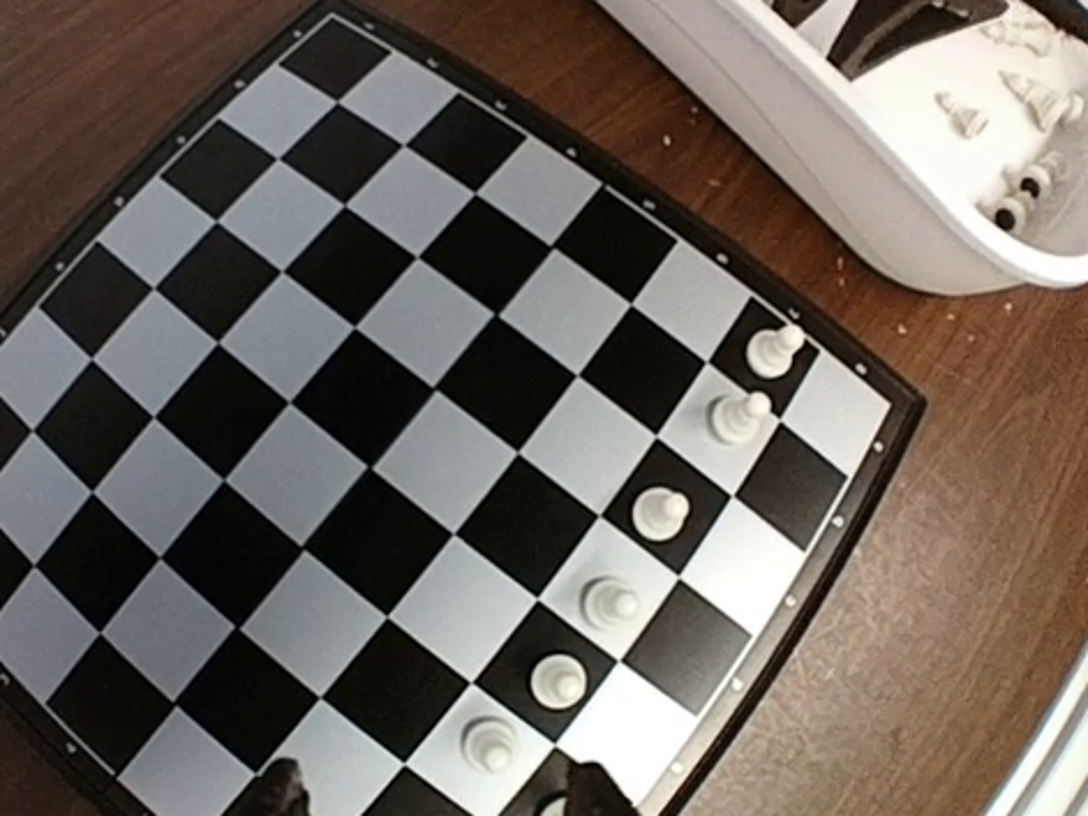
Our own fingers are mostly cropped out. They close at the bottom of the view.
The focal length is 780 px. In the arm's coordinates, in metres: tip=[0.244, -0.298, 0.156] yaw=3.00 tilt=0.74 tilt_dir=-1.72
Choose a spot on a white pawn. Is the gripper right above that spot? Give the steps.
White pawn: at (770, 347)
Going straight down, the gripper lands at: (434, 711)
Error right in the image ≈ 0.109 m
Error up in the image ≈ 0.110 m
Image right, in the arm's axes = (cos(yaw), sin(yaw)) = (cos(3.00), sin(3.00)) = (-0.990, 0.141)
Image up, in the arm's axes = (-sin(yaw), cos(yaw)) = (-0.141, -0.990)
Move = error right × image right + error up × image up = 0.109 × (-0.990, 0.141) + 0.110 × (-0.141, -0.990) = (-0.123, -0.094) m
New position = tip + move = (0.244, -0.298) + (-0.123, -0.094) = (0.121, -0.392) m
Length of the move = √((-0.123)² + (-0.094)²) = 0.155 m
Lined up (within 0.02 m)? 0.155 ≥ 0.02, so no
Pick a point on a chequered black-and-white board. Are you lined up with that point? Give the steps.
Chequered black-and-white board: at (273, 486)
Going straight down, the gripper lands at: (434, 711)
Error right in the image ≈ -0.050 m
Error up in the image ≈ 0.067 m
Image right, in the arm's axes = (cos(yaw), sin(yaw)) = (cos(3.00), sin(3.00)) = (-0.990, 0.141)
Image up, in the arm's axes = (-sin(yaw), cos(yaw)) = (-0.141, -0.990)
Move = error right × image right + error up × image up = -0.050 × (-0.990, 0.141) + 0.067 × (-0.141, -0.990) = (0.040, -0.073) m
New position = tip + move = (0.244, -0.298) + (0.040, -0.073) = (0.284, -0.371) m
Length of the move = √(0.040² + (-0.073)²) = 0.083 m
Lined up (within 0.02 m)? 0.083 ≥ 0.02, so no
